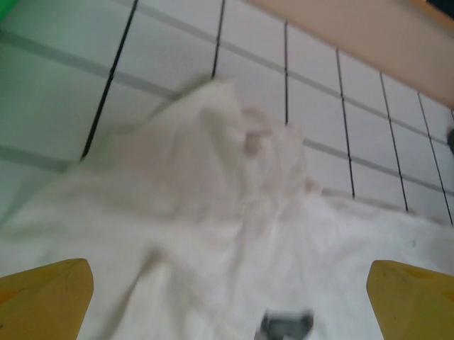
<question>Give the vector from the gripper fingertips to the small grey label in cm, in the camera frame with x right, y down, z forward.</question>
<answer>5.2, 10.3, 15.3</answer>
